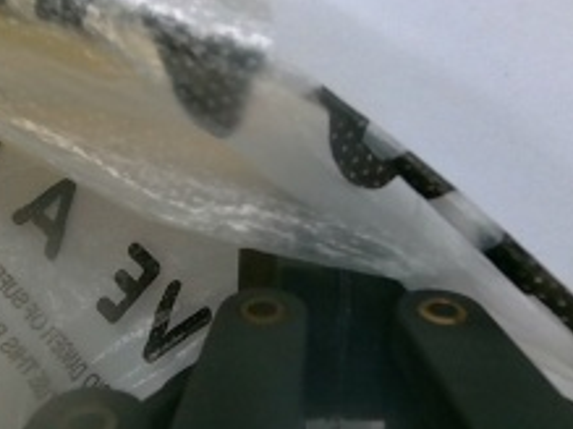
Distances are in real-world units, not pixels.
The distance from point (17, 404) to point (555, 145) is 11.2 centimetres.
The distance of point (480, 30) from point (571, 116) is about 2.8 centimetres.
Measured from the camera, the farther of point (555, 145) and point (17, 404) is point (555, 145).
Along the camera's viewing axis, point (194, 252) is 9.2 centimetres out.
